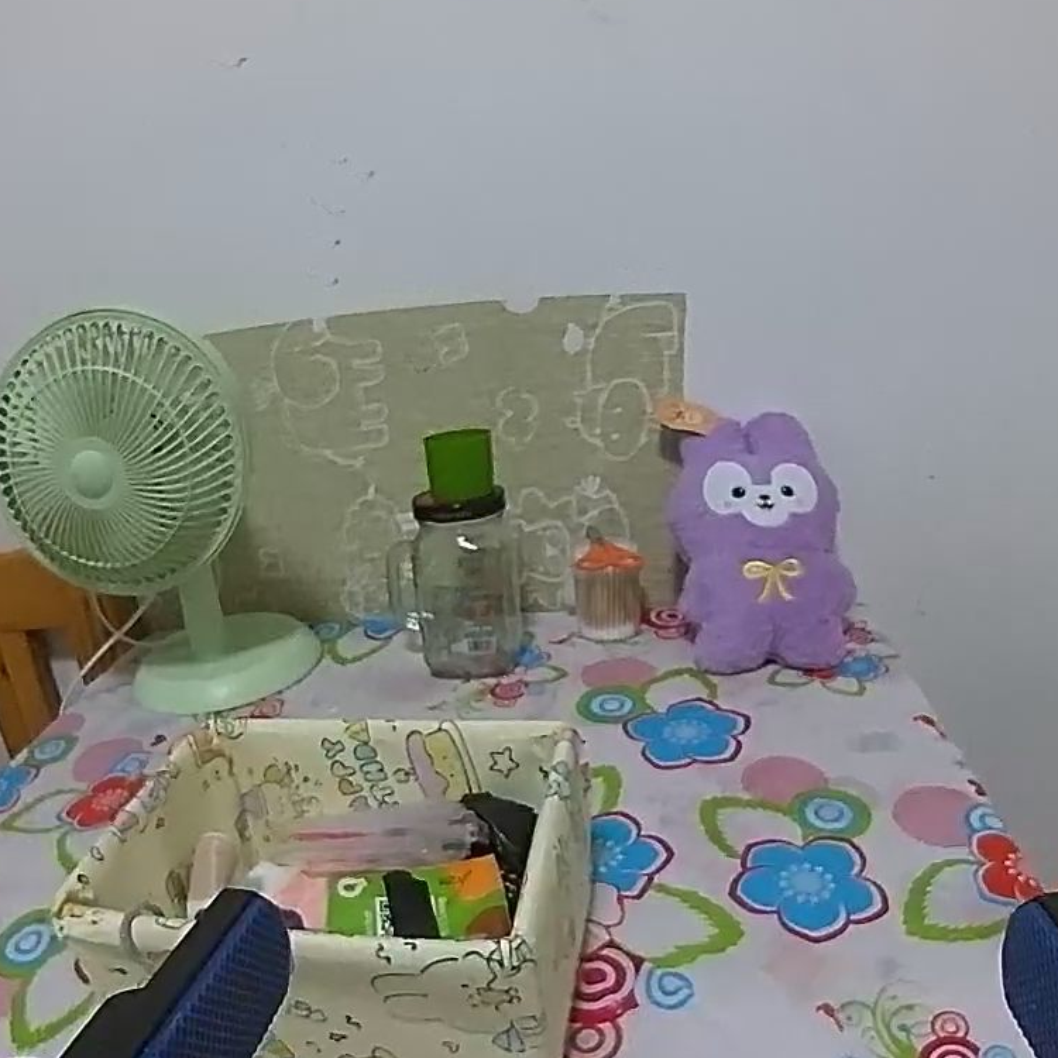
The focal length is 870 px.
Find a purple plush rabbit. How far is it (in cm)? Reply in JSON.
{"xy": [756, 504], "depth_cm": 66.8}
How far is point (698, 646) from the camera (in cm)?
67.2
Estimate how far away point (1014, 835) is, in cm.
93.0
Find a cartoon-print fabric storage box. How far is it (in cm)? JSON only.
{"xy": [457, 1026], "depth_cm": 27.8}
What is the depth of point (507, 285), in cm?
68.9
